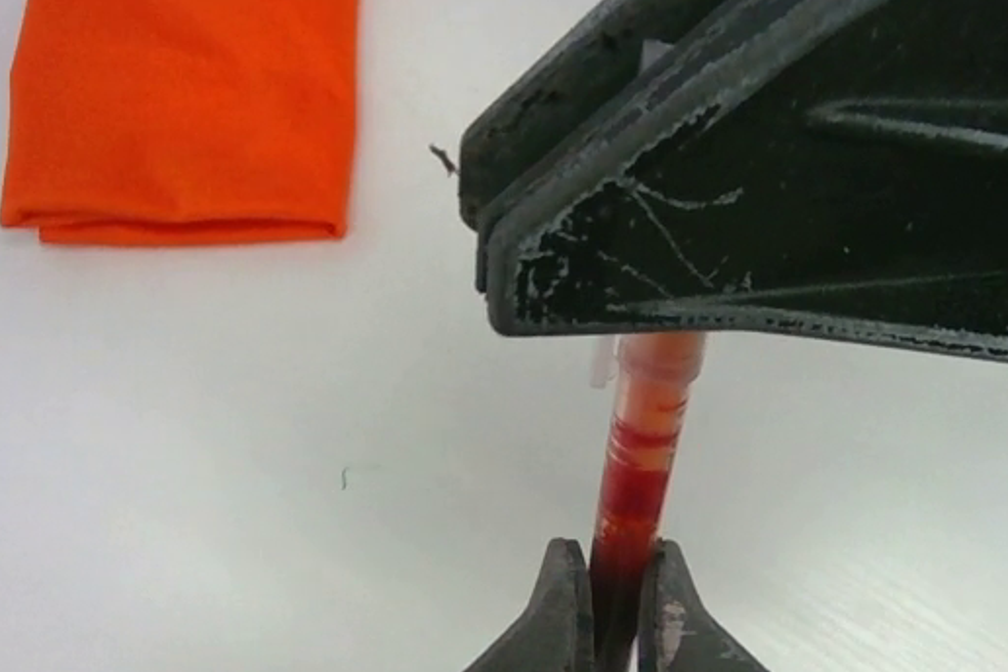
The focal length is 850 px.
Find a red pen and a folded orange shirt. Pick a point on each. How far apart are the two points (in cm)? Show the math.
Red pen: pixel (635, 463), depth ~ 12.0 cm
Folded orange shirt: pixel (182, 102), depth ~ 39.2 cm
Offset in the image plane ~ 26.7 cm
Depth offset = 39.2 - 12.0 = 27.2 cm
Total distance = sqrt(offset in the image plane**2 + depth offset**2) = sqrt(26.7**2 + 27.2**2) = 38.1 cm
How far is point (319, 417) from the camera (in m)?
0.370
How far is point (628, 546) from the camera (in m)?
0.127
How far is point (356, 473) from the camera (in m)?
0.364
